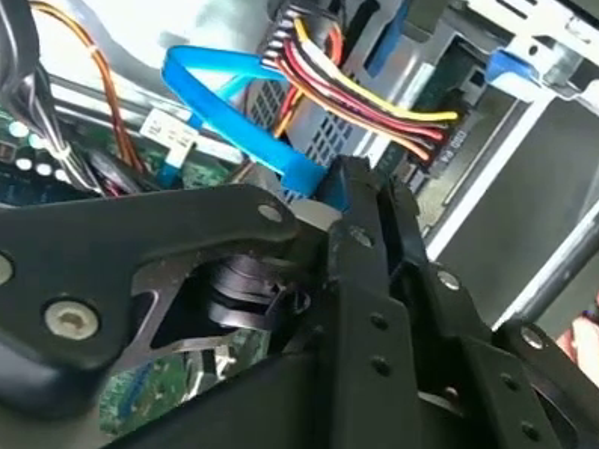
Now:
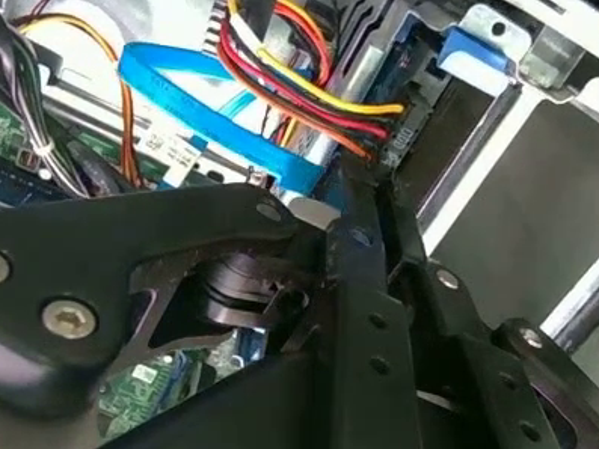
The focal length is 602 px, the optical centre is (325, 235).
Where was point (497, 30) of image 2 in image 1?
[532, 51]
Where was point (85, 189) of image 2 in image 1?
[100, 187]
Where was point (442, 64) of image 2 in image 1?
[491, 81]
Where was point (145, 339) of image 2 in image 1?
on the gripper
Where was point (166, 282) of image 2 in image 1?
on the gripper
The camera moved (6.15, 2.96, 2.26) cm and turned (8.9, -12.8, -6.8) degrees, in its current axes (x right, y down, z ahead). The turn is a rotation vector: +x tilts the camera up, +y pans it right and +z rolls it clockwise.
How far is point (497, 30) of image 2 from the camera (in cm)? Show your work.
In image 1: (532, 51)
Lens distortion: small
With the camera's turn undone = (532, 51) rotated by (-8.9, 12.8, 6.8) degrees = (705, 171)
Parallax in x = 705 - 497 = 208 px
Pixels from centre = 705 - 325 = 380 px
Depth = (focal length · move right - pixels from centre · move ahead) / parallax = (602 · 6.15 - 380 · 2.26) / 208 = (3702.3 - 858.8) / 208 = 2843.5 / 208 = 13.7 cm
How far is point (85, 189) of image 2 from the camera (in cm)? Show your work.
In image 1: (100, 187)
Lens distortion: small
With the camera's turn undone = (100, 187) rotated by (-8.9, 12.8, 6.8) degrees = (245, 264)
Parallax in x = 245 - 85 = 160 px
Pixels from centre = 245 - 325 = -80 px
Depth = (focal length · move right - pixels from centre · move ahead) / parallax = (602 · 6.15 - (-80) · 2.26) / 160 = (3702.3 - (-180.8)) / 160 = 3883.1 / 160 = 24.3 cm
